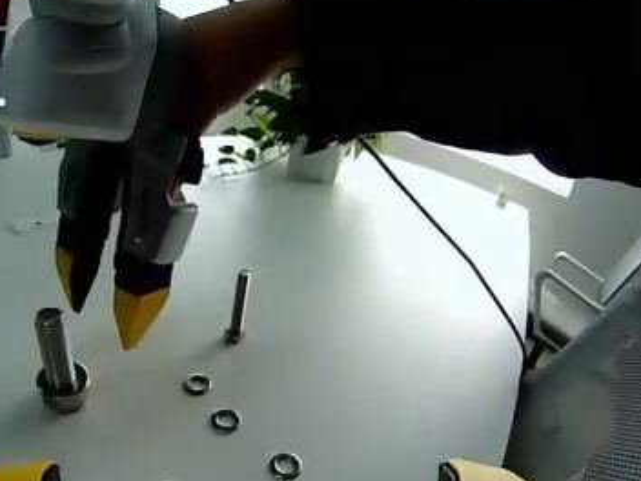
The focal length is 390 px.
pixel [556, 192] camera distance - 239 cm
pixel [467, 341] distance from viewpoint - 40 cm
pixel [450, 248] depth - 73 cm
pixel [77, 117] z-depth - 12 cm
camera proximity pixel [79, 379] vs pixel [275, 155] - Pixel [79, 379]
